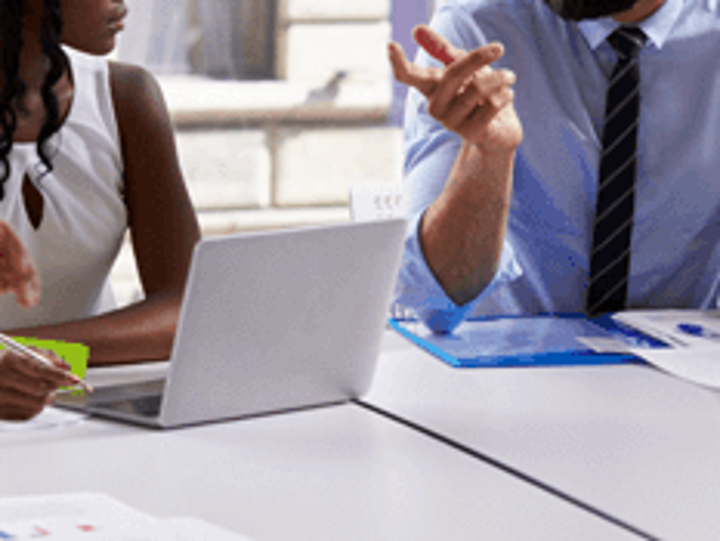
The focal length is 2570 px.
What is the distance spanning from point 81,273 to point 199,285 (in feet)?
1.93

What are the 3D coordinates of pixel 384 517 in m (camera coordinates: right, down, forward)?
(0.02, 0.21, 2.15)

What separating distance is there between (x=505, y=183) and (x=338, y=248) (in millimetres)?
505

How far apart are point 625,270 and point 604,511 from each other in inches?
43.9

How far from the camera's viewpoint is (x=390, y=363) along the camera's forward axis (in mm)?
2816

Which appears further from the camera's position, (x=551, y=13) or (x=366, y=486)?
(x=551, y=13)

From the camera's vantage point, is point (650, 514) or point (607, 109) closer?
point (650, 514)

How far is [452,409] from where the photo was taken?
2577 mm

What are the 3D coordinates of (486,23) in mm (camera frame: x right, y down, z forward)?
(161, -314, 3249)

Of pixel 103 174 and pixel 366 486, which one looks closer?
pixel 366 486

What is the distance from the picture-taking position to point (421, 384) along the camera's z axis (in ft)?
8.87

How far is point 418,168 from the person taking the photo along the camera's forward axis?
313cm

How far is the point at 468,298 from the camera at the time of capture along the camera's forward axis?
9.83 feet

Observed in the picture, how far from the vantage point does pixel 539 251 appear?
10.7 feet

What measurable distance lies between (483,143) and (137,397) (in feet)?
1.75

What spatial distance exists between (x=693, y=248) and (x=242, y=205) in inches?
133

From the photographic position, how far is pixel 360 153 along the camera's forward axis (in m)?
6.46

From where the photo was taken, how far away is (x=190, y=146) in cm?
593

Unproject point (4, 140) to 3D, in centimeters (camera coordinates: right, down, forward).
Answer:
(-39, -14, 282)

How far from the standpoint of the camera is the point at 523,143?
3234mm

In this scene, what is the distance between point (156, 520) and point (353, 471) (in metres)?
0.25
